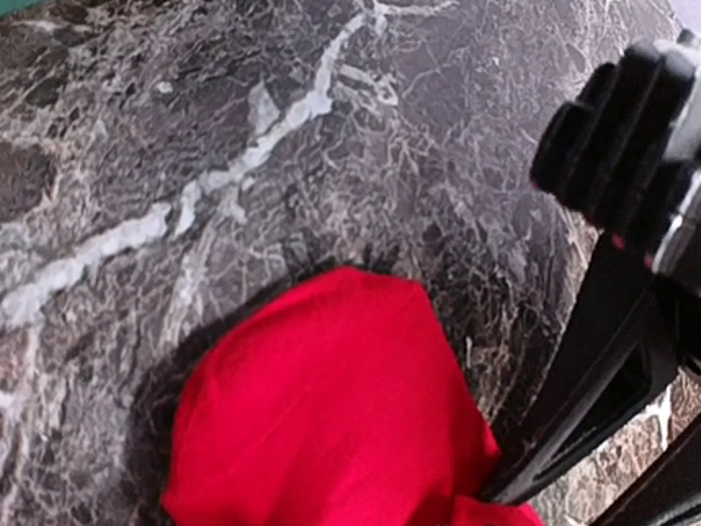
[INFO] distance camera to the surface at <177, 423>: 9 centimetres.
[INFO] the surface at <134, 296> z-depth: 10 centimetres.
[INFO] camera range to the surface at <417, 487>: 12 centimetres.
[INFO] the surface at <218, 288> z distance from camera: 11 centimetres.
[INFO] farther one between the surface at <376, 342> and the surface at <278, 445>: The surface at <376, 342>.
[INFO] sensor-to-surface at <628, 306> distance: 11 centimetres.
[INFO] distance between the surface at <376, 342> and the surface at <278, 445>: 3 centimetres.
